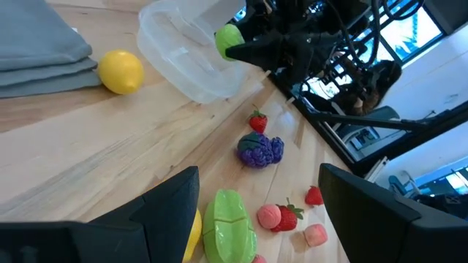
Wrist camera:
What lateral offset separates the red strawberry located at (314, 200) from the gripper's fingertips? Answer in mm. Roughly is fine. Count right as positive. 130
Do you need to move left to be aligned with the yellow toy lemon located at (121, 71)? Yes.
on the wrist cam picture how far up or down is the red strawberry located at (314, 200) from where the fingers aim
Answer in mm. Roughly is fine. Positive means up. -201
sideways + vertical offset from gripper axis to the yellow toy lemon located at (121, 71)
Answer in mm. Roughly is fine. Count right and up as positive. (-124, 34)
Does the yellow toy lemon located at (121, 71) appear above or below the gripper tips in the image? Above.
